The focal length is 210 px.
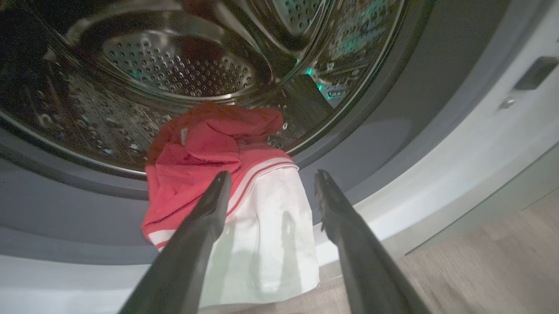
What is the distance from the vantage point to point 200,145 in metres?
0.222

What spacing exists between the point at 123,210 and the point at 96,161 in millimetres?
59

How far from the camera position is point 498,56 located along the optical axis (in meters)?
0.091

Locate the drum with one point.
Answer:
(183,74)

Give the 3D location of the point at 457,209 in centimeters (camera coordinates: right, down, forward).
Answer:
(16.8, 5.6, 19.5)

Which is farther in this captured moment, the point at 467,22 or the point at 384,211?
the point at 384,211

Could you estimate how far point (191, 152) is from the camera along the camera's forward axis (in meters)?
0.218

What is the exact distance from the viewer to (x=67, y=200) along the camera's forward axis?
15.4 centimetres

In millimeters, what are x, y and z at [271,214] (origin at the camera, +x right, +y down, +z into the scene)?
(-5, 51, 170)

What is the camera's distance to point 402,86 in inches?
5.77

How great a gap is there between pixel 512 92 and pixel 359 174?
4.05 inches

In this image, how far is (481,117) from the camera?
12.7cm

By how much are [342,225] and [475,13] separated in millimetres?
117

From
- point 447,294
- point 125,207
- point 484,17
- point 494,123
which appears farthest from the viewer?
point 447,294

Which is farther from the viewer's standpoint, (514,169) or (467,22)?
(514,169)

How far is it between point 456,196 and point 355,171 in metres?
0.102

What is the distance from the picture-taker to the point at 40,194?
14.1cm

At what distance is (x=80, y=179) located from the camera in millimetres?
172
